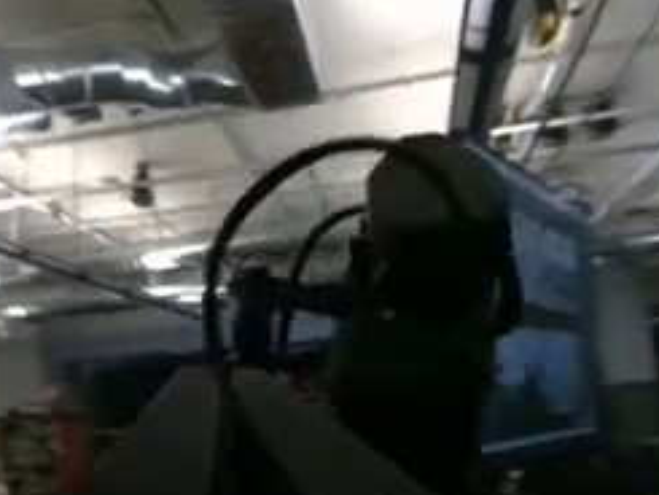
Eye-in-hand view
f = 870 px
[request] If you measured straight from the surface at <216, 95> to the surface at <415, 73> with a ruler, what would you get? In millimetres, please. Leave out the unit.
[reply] 999
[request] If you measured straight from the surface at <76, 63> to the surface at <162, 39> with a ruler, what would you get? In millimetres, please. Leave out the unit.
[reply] 423
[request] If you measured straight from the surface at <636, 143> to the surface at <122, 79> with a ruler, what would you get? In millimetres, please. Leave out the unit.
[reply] 2851
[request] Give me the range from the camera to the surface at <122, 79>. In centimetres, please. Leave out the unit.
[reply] 356.3
